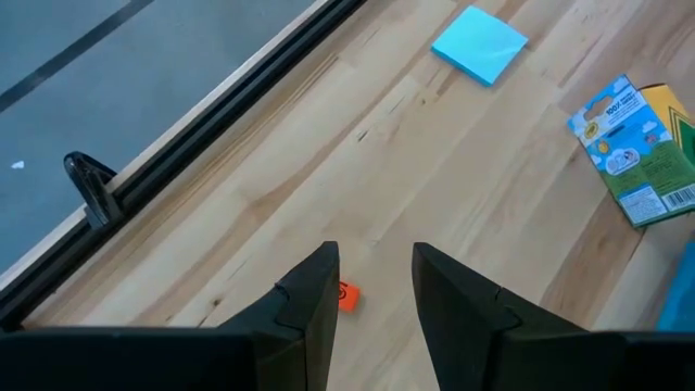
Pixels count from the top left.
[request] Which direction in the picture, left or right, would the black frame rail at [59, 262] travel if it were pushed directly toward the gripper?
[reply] right
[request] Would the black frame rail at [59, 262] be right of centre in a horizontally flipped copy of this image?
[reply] yes
